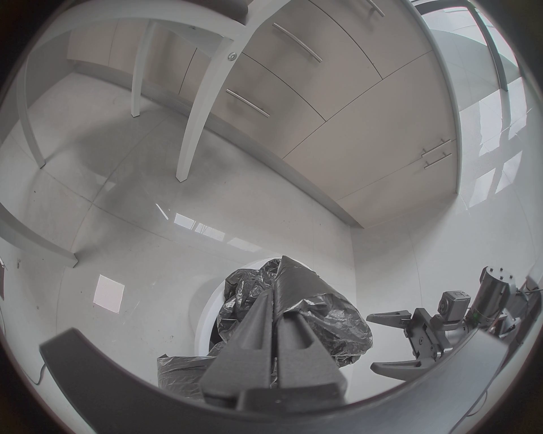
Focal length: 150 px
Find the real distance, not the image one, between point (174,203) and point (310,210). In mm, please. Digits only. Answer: 634
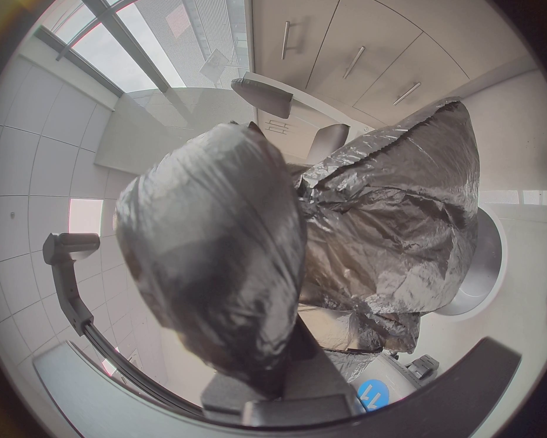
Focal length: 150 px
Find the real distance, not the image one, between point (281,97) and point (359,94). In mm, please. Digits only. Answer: 372
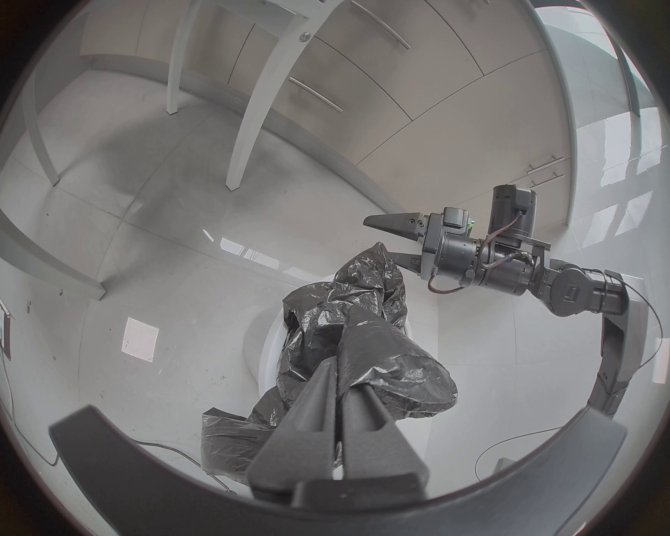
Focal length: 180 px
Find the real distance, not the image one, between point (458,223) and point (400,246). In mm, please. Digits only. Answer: 615
